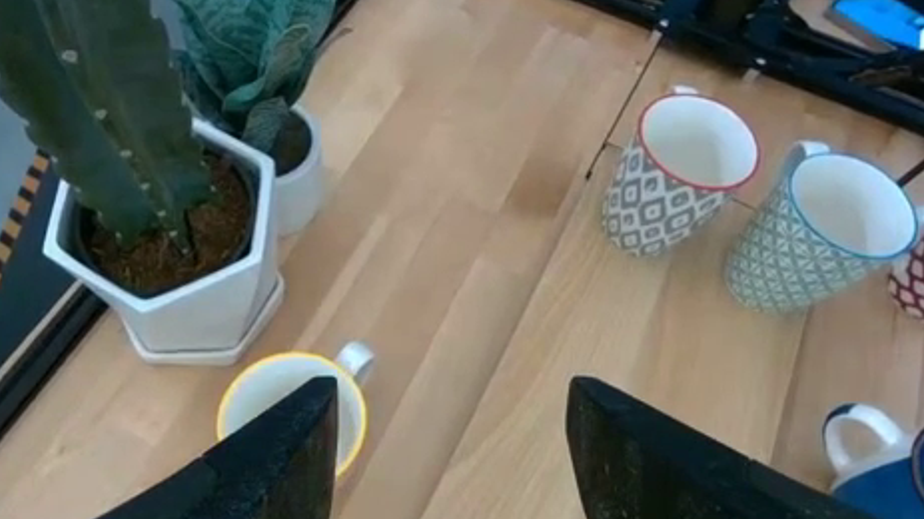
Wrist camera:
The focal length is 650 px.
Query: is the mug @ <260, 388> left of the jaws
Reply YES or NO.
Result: YES.
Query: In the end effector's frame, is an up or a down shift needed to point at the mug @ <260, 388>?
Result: Down.
